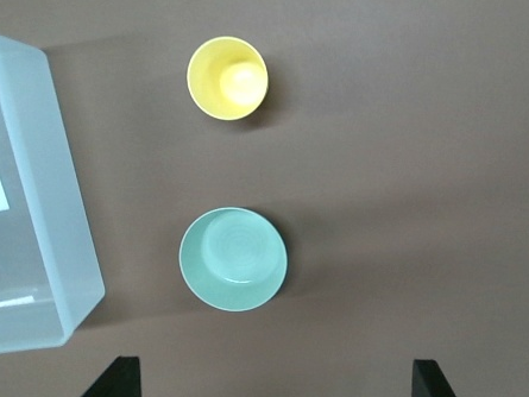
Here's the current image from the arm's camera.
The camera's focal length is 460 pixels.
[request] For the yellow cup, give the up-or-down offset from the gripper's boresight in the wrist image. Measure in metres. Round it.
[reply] Up by 0.16 metres.
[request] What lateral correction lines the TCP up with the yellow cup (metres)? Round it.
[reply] Left by 0.08 metres.
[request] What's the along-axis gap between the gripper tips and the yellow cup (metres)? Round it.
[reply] Roughly 0.36 metres.
